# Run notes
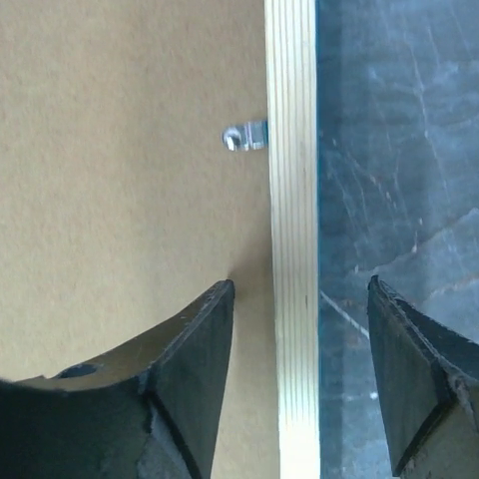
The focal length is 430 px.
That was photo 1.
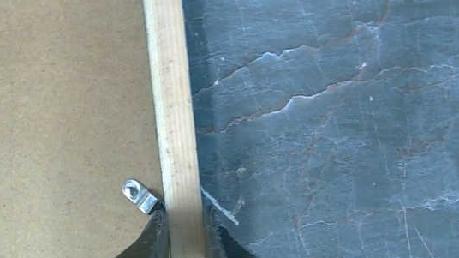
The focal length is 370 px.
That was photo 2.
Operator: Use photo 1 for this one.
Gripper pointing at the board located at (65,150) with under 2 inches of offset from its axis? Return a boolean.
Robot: False
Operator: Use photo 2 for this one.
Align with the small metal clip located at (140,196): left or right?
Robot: Left
